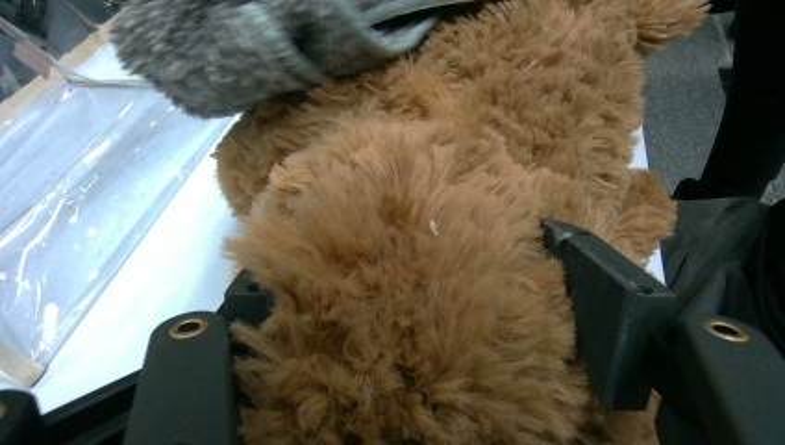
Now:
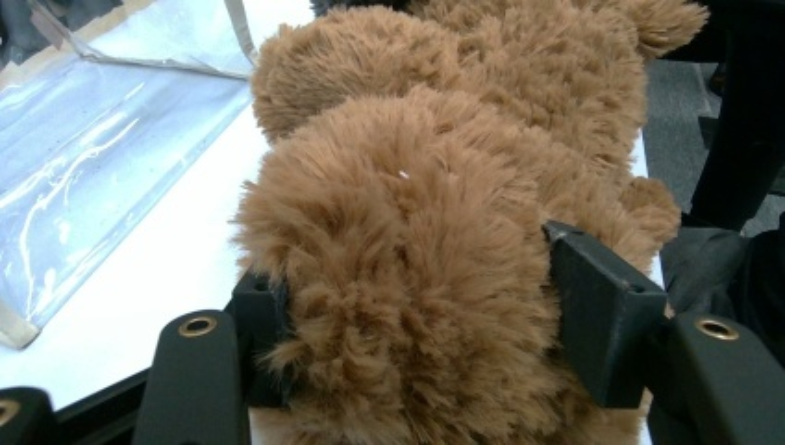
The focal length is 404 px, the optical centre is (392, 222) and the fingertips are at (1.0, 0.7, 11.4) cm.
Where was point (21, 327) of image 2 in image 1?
[26, 367]
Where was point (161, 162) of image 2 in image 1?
[152, 185]
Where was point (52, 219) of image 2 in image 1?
[52, 253]
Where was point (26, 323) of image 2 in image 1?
[32, 362]
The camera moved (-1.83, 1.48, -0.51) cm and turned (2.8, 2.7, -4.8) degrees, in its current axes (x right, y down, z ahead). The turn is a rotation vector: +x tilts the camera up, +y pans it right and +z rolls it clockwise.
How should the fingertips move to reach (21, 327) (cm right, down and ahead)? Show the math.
Same point in image 1: (26, 367)
Lens distortion: small
With the camera's turn undone = (26, 367) rotated by (-2.8, -2.7, 4.8) degrees = (-30, 363)
Shift in x = -30 - 21 = -51 px
Pixels from centre = -30 - 392 = -422 px
Depth = (focal length * move right - pixels from centre * move ahead) / shift = (404 * (-1.83) - (-422) * (-0.51)) / (-51) = (-739.32 - 215.22) / (-51) = -954.54 / (-51) = 18.7 cm
Right of the camera: about -17.4 cm
Down from the camera: about 4.9 cm
From the fingertips = (right, down, depth) - fingertips = (-17.4, 4.9, 18.7) - (1.0, 0.7, 11.4) = (-18.4, 4.2, 7.3) cm
Between the fingers? no
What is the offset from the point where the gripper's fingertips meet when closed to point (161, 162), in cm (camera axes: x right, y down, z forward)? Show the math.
Same point in image 1: (152, 185)
Lens distortion: small
With the camera's turn undone = (152, 185) rotated by (-2.8, -2.7, 4.8) degrees = (130, 183)
Shift in x = 130 - 161 = -31 px
Pixels from centre = 130 - 392 = -262 px
Depth = (focal length * move right - pixels from centre * move ahead) / shift = (404 * (-1.83) - (-262) * (-0.51)) / (-31) = (-739.32 - 133.62) / (-31) = -872.94 / (-31) = 28.2 cm
Right of the camera: about -16.3 cm
Down from the camera: about -4.3 cm
From the fingertips = (right, down, depth) - fingertips = (-16.3, -4.3, 28.2) - (1.0, 0.7, 11.4) = (-17.3, -5.0, 16.8) cm
Between the fingers? no
